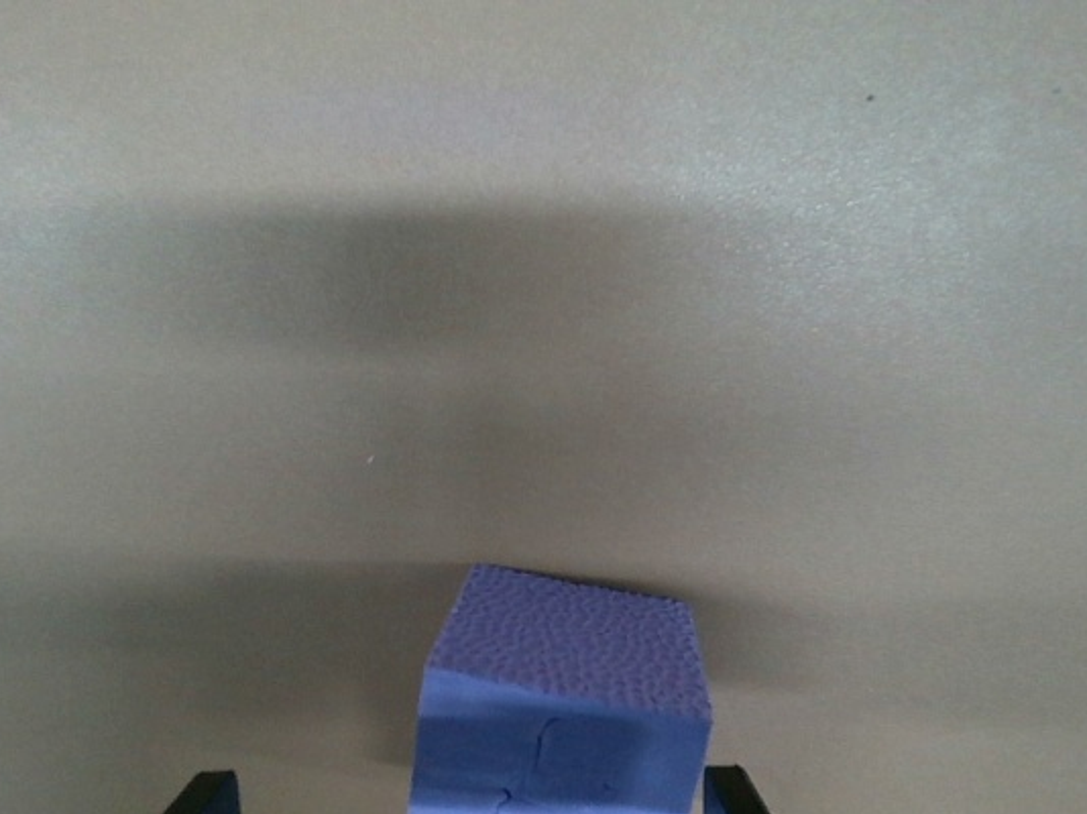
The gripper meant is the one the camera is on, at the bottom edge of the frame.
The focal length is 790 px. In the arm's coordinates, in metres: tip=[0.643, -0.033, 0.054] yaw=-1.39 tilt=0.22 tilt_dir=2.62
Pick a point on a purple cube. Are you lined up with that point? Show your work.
Purple cube: pixel (560, 758)
Spot straight below the gripper: (477, 768)
Error right in the image ≈ 0.017 m
Error up in the image ≈ 0.004 m
Image right, in the arm's axes = (cos(yaw), sin(yaw)) = (cos(-1.39), sin(-1.39)) = (0.180, -0.984)
Image up, in the arm's axes = (-sin(yaw), cos(yaw)) = (0.984, 0.180)
Move = error right × image right + error up × image up = 0.017 × (0.180, -0.984) + 0.004 × (0.984, 0.180) = (0.007, -0.016) m
Goal = tip + move = (0.643, -0.033) + (0.007, -0.016) = (0.650, -0.049) m
Length of the move = √(0.007² + (-0.016)²) = 0.017 m
Lined up (within 0.02 m)? 0.017 < 0.02, so yes
